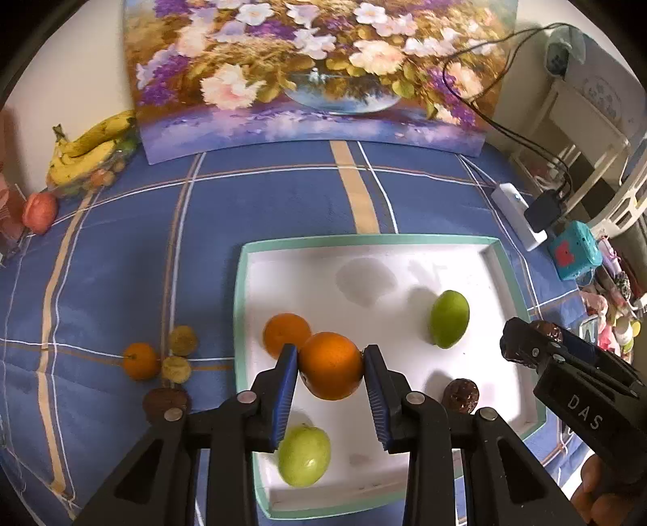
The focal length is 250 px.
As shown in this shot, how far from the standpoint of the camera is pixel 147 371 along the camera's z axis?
6.28 inches

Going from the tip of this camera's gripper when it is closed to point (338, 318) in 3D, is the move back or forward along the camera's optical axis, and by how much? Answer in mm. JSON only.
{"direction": "forward", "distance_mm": 86}

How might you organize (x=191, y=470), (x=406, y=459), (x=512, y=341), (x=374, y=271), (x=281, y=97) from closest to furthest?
(x=191, y=470) < (x=512, y=341) < (x=406, y=459) < (x=374, y=271) < (x=281, y=97)

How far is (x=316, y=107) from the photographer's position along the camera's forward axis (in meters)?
0.283

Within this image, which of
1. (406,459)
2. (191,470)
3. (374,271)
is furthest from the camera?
(374,271)

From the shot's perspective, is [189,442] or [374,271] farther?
[374,271]

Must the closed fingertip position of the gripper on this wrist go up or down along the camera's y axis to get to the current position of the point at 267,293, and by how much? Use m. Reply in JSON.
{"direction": "up", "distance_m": 0.026}

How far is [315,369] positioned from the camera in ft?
0.339

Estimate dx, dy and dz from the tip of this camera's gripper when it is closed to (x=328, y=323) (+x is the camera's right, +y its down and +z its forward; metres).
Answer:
(0.002, -0.001, 0.083)

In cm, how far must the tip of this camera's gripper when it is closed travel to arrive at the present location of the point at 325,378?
2.9

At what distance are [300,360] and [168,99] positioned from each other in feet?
1.210

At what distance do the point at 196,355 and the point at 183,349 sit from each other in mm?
17

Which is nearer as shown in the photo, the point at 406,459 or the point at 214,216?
the point at 406,459

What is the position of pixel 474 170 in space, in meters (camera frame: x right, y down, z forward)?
(0.264, -0.202, 0.354)

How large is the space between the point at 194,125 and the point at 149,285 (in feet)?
0.761

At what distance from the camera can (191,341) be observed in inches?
7.11

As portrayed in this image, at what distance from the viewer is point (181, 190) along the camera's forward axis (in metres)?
0.261

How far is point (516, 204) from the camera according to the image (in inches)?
11.53

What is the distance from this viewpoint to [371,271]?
239 mm

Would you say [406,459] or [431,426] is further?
[406,459]

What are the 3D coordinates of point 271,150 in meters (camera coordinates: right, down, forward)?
(-0.077, -0.187, 0.307)

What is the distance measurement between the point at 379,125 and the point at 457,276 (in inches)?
9.87

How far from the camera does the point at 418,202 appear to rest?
11.26 inches

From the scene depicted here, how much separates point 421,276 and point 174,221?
0.281m

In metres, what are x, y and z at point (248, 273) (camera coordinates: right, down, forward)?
(-0.070, -0.010, 0.213)

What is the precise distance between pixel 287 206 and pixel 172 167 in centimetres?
20.4

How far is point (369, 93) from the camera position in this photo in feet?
0.892
